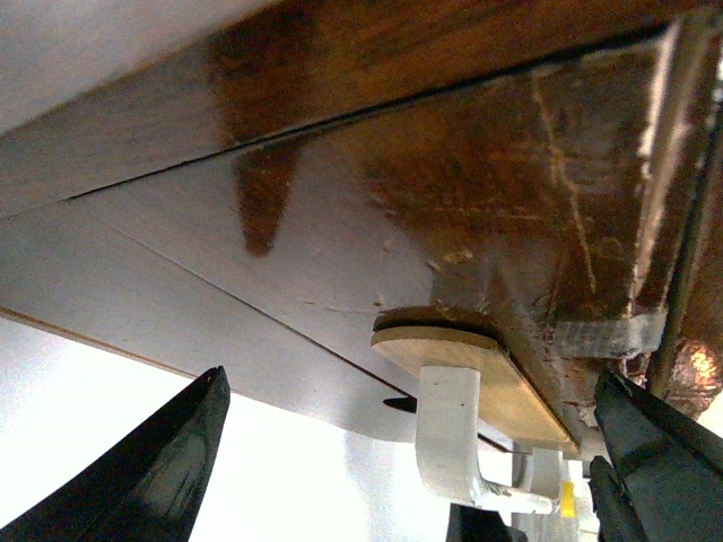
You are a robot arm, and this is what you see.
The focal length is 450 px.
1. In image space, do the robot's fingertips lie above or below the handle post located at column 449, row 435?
above
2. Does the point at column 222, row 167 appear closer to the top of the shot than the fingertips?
yes
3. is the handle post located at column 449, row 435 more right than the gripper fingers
yes
